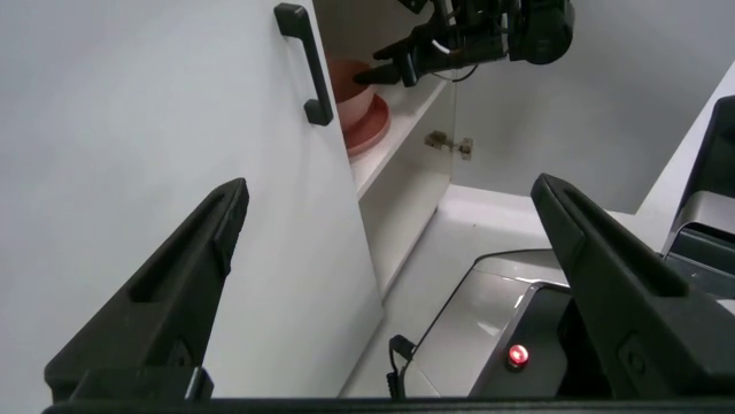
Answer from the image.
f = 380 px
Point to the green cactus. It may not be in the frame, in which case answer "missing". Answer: missing
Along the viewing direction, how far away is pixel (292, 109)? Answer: 0.304m
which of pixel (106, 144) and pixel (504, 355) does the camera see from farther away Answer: pixel (504, 355)
